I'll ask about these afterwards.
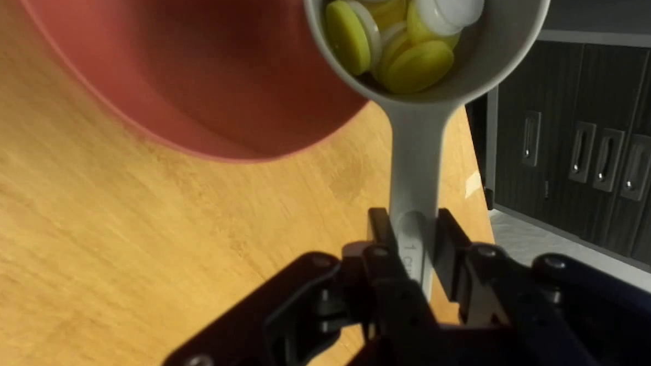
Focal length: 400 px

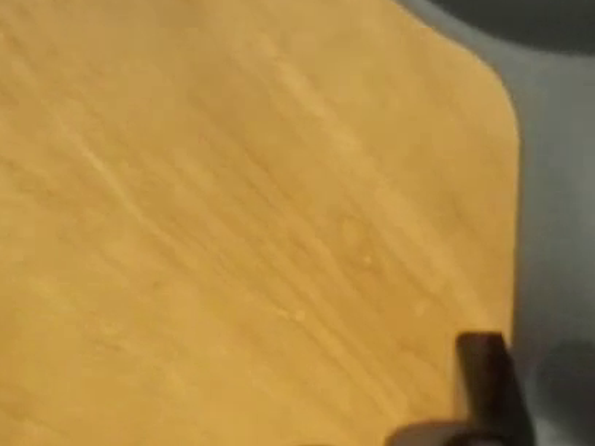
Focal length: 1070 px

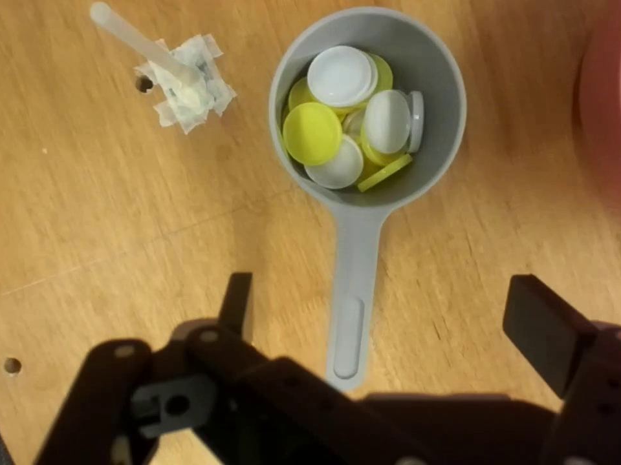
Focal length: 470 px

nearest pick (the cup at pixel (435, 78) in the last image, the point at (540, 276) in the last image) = The cup at pixel (435, 78) in the last image
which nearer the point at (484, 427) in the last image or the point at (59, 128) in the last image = The point at (484, 427) in the last image
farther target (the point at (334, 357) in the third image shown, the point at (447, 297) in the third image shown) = The point at (447, 297) in the third image shown
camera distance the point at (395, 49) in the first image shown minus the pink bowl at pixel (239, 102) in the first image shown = -45 mm
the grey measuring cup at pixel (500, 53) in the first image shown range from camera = 151 mm
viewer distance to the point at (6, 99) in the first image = 166 mm
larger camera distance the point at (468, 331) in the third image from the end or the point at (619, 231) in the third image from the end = The point at (619, 231) in the third image from the end
